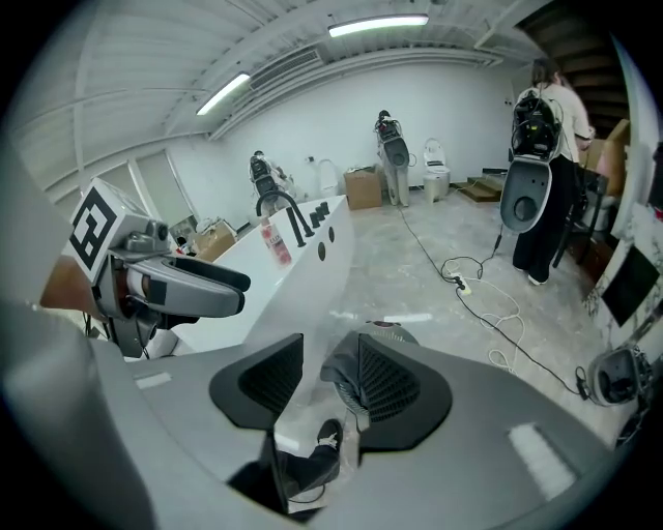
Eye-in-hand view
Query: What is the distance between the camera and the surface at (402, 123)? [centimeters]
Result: 207.3
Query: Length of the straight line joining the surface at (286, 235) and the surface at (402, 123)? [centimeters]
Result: 289.4
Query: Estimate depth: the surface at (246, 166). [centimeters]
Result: 310.8
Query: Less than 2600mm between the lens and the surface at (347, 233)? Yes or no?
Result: yes
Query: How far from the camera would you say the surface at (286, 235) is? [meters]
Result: 0.898
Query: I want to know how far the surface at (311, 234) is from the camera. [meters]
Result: 0.777
